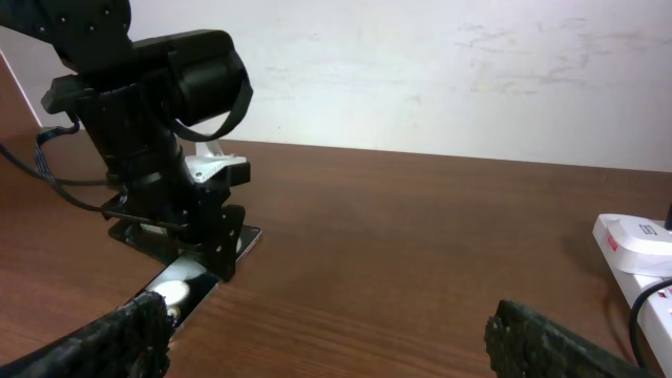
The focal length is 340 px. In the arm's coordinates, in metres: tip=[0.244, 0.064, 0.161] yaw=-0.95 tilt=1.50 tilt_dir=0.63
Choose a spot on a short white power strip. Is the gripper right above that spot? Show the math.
Short white power strip: pixel (633, 282)
Spot straight below the gripper: below the image
Offset right in the image ~ 0.250 m
Offset up in the image ~ 0.155 m
Image right, in the arm's axes = (cos(yaw), sin(yaw)) = (cos(-0.95), sin(-0.95)) = (0.582, -0.813)
Image up, in the arm's axes = (-sin(yaw), cos(yaw)) = (0.813, 0.582)
Move = offset right * image right + offset up * image up = 0.250 * (0.582, -0.813) + 0.155 * (0.813, 0.582) = (0.272, -0.113) m
New position = tip + move = (0.244, 0.064) + (0.272, -0.113) = (0.516, -0.049) m
Distance to move = sqrt(0.272**2 + (-0.113)**2) = 0.295 m
Lined up (within 0.02 m)? 0.295 >= 0.02, so no
